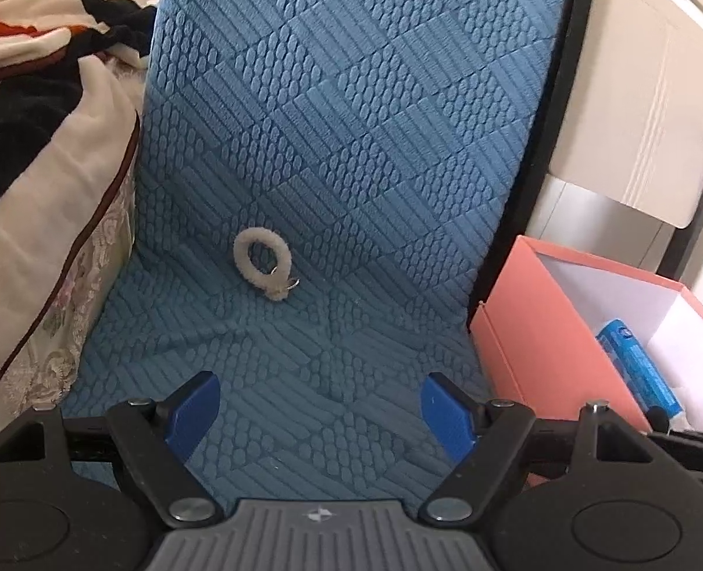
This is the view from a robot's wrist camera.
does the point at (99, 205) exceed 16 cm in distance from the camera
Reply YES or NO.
YES
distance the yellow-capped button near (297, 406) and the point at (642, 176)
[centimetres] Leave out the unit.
not found
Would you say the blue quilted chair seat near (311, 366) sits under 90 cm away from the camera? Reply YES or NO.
YES
